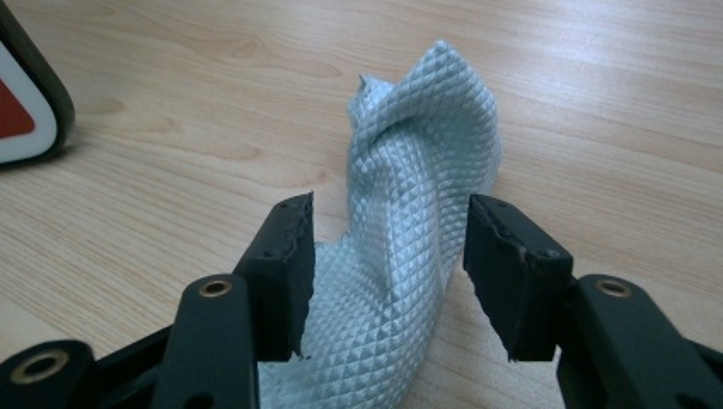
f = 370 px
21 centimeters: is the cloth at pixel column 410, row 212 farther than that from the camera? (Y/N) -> N
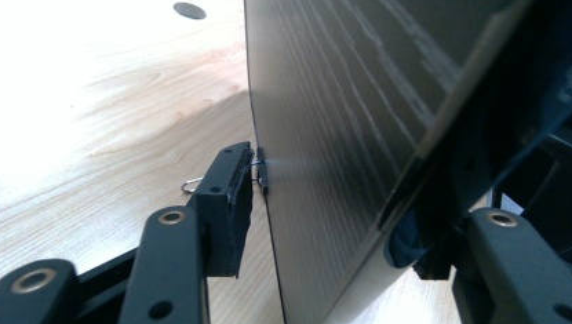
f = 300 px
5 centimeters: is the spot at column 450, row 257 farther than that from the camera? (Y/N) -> Y
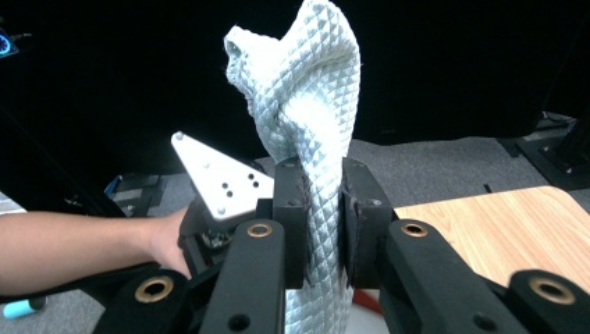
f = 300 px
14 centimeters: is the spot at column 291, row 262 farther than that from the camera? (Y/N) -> N
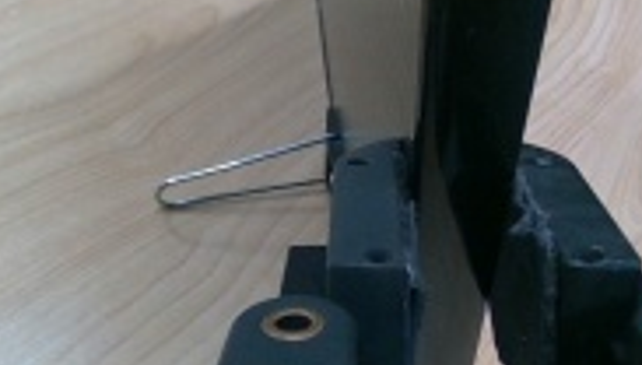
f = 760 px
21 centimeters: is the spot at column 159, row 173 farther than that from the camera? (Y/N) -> Y
